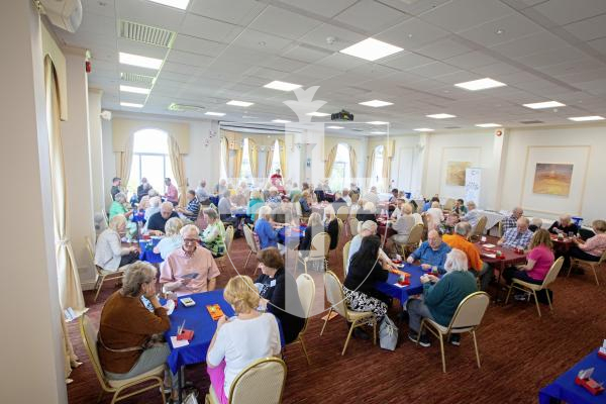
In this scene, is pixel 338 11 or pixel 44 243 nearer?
pixel 44 243

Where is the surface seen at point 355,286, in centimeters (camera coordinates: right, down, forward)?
(58, 94, 344)

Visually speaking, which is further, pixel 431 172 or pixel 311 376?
pixel 431 172

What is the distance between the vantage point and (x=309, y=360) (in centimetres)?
323

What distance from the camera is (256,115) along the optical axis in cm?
998

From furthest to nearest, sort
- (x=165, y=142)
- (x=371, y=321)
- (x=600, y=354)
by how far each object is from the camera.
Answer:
(x=165, y=142) → (x=371, y=321) → (x=600, y=354)

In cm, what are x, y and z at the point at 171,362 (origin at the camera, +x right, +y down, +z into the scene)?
(-96, 116, 223)

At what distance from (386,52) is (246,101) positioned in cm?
452

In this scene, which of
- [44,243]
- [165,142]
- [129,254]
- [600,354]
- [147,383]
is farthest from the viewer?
[165,142]

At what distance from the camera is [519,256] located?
4.82 meters

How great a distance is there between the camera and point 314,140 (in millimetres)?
2855

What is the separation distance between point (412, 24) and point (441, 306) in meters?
2.86

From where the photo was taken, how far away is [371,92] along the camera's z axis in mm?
6043

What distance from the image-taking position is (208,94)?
7.02 m

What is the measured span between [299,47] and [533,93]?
4.54 m

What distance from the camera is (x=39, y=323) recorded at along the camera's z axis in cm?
189

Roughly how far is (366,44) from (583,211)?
31.0 feet

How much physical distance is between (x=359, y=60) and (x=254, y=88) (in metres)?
2.68

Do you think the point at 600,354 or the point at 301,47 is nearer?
the point at 600,354

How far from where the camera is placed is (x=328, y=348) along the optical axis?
3453 mm

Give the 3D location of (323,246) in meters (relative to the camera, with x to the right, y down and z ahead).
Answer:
(0.28, 0.61, 4.15)

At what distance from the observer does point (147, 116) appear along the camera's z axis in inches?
432

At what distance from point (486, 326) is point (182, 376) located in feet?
12.4
